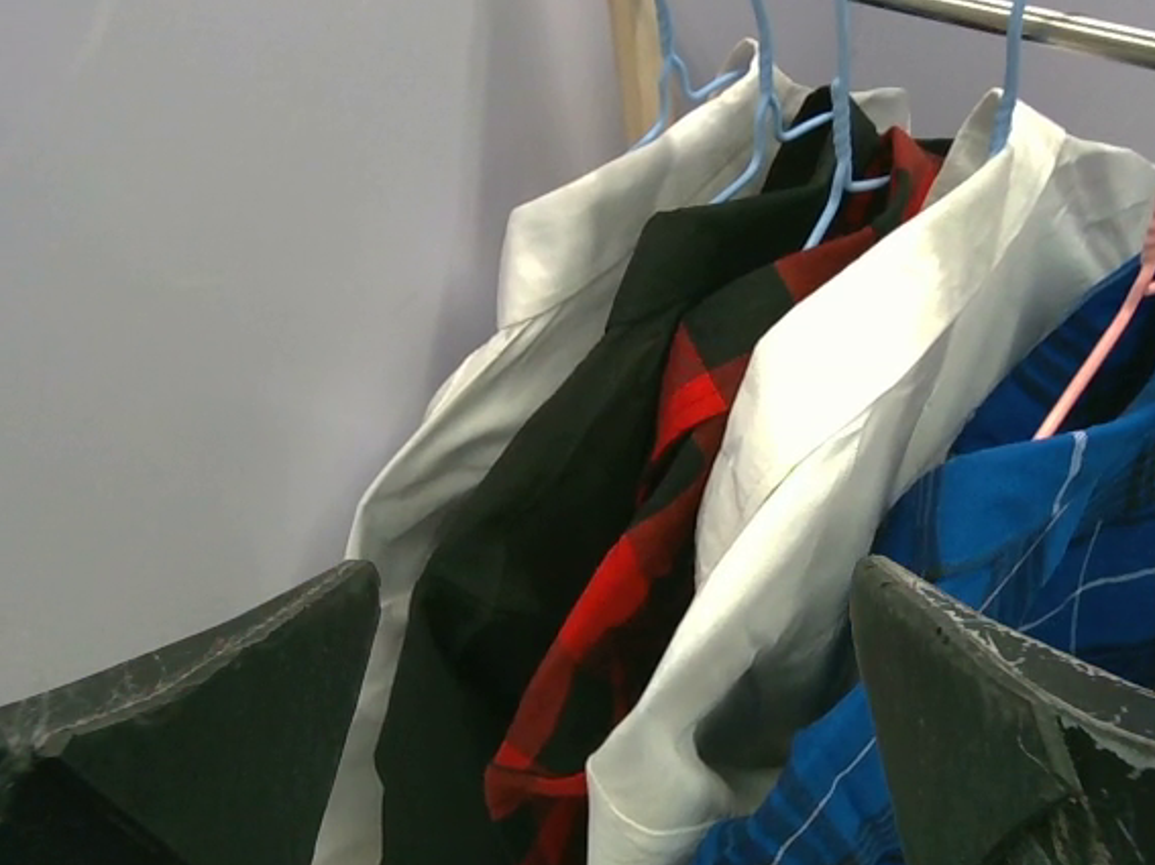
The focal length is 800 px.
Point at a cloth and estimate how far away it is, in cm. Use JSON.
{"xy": [913, 334], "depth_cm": 25.6}
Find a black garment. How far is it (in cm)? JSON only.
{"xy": [522, 544], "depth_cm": 28.6}
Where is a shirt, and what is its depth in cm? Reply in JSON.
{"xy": [595, 670], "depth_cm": 28.9}
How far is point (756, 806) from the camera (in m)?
0.263
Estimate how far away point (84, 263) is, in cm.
22.4
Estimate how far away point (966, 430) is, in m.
0.312
